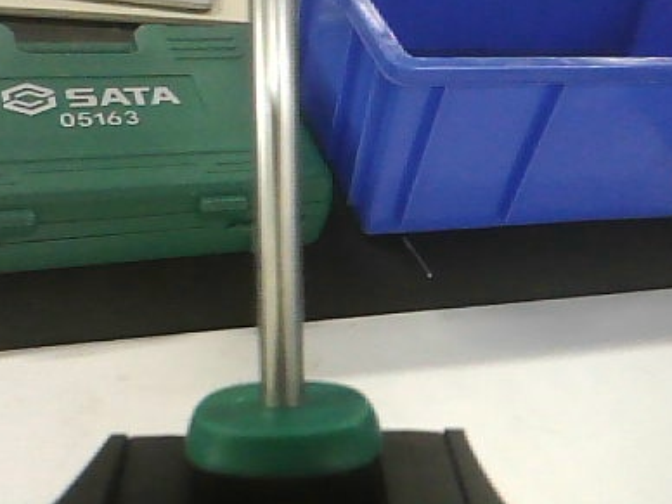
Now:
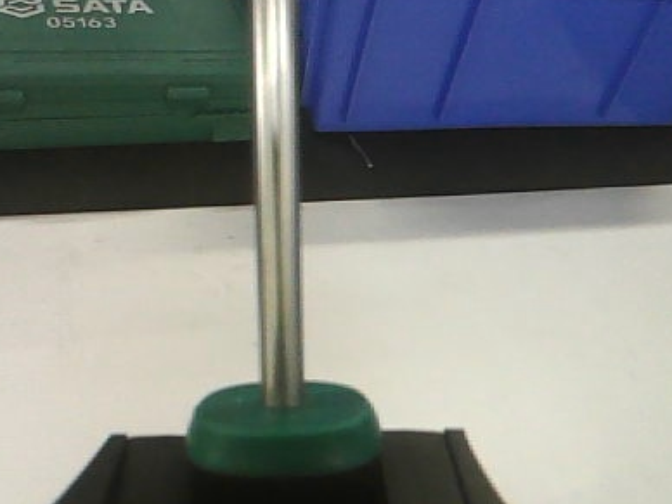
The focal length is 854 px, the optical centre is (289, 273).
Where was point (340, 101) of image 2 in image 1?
[395, 201]
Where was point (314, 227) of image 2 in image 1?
[367, 347]
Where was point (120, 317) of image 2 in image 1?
hidden
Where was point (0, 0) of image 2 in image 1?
[6, 94]
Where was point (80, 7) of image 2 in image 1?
[97, 99]
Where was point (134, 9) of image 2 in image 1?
[158, 99]
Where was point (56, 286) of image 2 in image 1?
[73, 443]
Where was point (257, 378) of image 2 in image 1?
out of view
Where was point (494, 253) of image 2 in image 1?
[573, 377]
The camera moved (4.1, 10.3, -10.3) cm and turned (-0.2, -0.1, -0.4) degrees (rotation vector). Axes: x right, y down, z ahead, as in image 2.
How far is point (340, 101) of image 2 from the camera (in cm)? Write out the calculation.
Match in image 1: (395, 201)
Lens distortion: small
With the camera's turn undone = (395, 201) rotated by (0.2, 0.1, 0.4) degrees = (397, 199)
Shift in y = 199 - 101 = 98 px
Pixels from centre = 199 - 273 = -74 px
Depth = (focal length · move down - pixels from centre · move ahead) / shift = (854 · 10.3 - (-74) · (-10.3)) / 98 = (8796.2 - 762.2) / 98 = 8034 / 98 = 82.0 cm
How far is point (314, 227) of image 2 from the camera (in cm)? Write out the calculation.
Match in image 1: (367, 347)
Lens distortion: small
With the camera's turn undone = (367, 347) rotated by (0.2, 0.1, 0.4) degrees = (368, 345)
Shift in y = 345 - 227 = 118 px
Pixels from centre = 345 - 273 = 72 px
Depth = (focal length · move down - pixels from centre · move ahead) / shift = (854 · 10.3 - 72 · (-10.3)) / 118 = (8796.2 - (-741.6)) / 118 = 9537.8 / 118 = 80.8 cm
